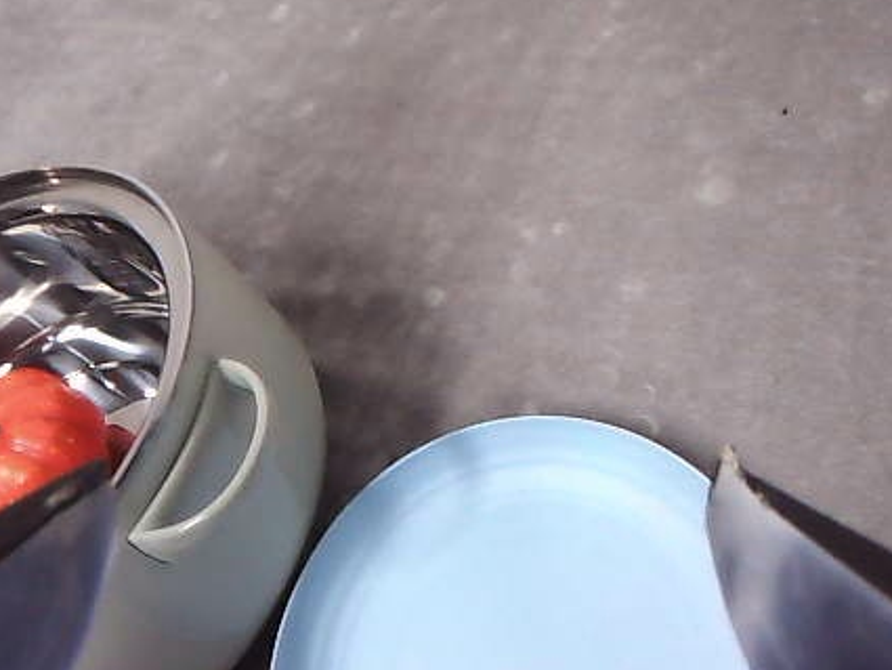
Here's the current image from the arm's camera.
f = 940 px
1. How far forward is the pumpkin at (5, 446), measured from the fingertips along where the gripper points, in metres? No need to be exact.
0.23 metres
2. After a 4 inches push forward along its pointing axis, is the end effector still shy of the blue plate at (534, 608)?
Yes
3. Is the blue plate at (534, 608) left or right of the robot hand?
Right
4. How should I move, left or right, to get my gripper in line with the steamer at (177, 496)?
Left
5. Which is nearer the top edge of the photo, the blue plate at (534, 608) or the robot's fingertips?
The robot's fingertips
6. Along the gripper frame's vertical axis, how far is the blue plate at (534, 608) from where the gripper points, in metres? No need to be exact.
Down: 0.18 metres
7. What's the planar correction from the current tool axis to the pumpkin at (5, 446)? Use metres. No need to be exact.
Left: 0.17 metres, down: 0.12 metres
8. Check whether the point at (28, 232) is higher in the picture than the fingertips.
Yes
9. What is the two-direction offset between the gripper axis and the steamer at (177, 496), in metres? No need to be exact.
Left: 0.08 metres, down: 0.11 metres
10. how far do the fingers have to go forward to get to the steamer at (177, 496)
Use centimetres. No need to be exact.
17 centimetres
